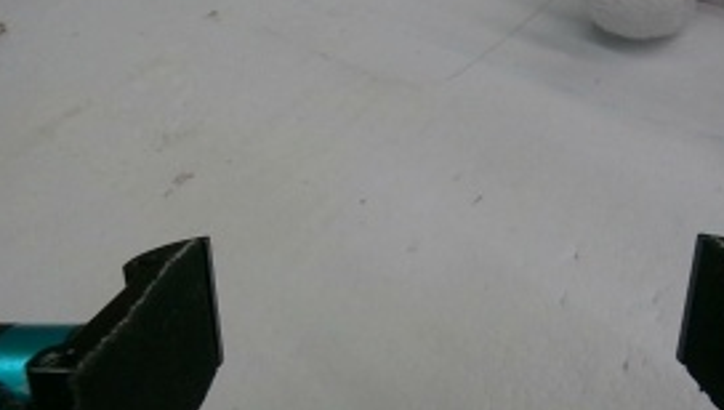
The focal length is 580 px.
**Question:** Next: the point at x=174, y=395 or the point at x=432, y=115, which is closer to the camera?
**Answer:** point at x=174, y=395

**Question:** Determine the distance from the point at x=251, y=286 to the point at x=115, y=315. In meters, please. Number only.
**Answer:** 0.126

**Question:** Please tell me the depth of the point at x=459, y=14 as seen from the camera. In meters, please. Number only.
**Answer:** 0.307

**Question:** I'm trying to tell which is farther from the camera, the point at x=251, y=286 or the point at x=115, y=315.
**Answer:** point at x=251, y=286

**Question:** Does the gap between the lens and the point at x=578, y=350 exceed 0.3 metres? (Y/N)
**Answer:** N

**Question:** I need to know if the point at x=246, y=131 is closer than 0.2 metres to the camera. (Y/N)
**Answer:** N

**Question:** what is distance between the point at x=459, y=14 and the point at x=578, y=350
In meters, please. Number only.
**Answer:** 0.202

